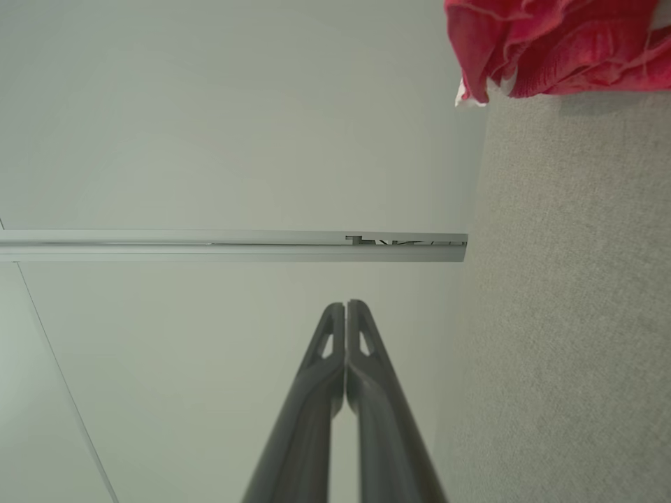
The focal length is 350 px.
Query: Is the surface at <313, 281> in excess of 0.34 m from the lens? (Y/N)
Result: Y
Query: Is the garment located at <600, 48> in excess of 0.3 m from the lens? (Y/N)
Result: N
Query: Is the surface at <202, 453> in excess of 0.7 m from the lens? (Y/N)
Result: Y
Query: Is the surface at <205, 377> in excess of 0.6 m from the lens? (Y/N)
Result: Y
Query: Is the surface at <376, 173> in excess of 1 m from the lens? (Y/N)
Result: N
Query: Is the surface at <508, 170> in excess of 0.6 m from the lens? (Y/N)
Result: N
